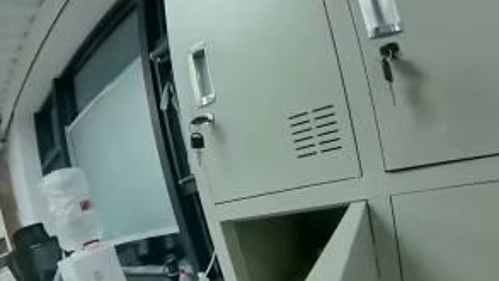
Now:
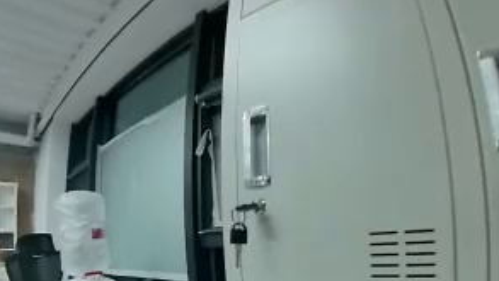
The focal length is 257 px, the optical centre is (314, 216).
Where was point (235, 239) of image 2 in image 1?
[195, 145]
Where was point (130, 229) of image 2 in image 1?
[114, 195]
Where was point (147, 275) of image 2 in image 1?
[140, 236]
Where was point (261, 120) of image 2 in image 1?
[201, 54]
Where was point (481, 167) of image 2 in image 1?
[360, 53]
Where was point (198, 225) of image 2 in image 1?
[177, 175]
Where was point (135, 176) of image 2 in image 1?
[108, 146]
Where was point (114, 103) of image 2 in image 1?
[71, 81]
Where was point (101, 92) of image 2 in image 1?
[55, 75]
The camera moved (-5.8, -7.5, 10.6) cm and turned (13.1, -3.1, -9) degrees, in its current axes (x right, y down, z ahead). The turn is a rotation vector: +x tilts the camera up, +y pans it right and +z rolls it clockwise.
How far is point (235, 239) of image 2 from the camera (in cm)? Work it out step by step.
In image 1: (195, 145)
Lens distortion: too large to triangulate
Depth ≈ 29.6 cm
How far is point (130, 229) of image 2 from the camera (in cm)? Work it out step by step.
In image 1: (114, 195)
Lens distortion: too large to triangulate
Depth ≈ 184.1 cm
